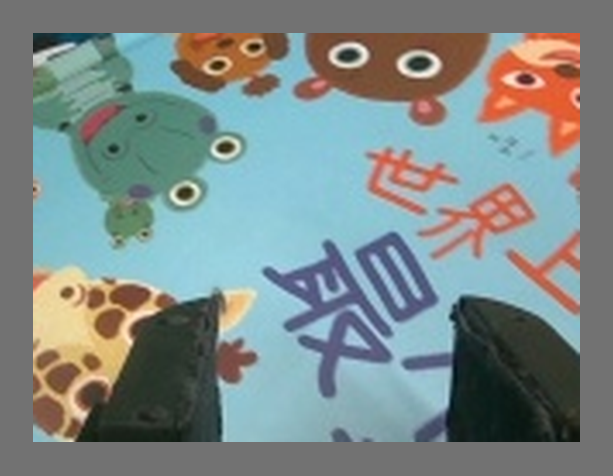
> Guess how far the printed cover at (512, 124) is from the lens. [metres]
0.158 meters
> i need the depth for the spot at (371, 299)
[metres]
0.133 meters
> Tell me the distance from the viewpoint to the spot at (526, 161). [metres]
0.151 meters
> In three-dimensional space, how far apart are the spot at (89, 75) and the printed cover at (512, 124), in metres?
0.096 meters
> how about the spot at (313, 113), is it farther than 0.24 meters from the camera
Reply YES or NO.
NO
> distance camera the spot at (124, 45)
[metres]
0.183 meters
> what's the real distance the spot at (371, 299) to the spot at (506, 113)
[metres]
0.054 meters
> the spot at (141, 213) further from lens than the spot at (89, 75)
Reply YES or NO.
NO
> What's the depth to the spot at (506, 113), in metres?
0.160 meters
